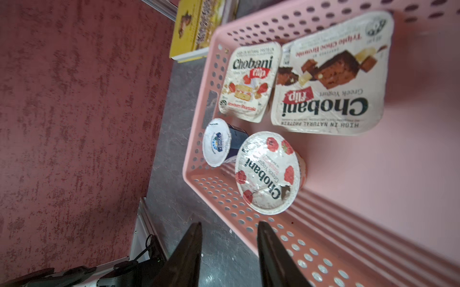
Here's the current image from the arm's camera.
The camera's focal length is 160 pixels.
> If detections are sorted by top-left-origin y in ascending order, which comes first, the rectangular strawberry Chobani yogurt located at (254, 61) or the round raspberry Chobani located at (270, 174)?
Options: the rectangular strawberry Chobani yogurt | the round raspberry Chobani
the rectangular strawberry Chobani yogurt
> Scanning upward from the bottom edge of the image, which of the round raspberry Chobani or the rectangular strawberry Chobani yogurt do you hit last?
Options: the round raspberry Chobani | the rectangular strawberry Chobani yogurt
the rectangular strawberry Chobani yogurt
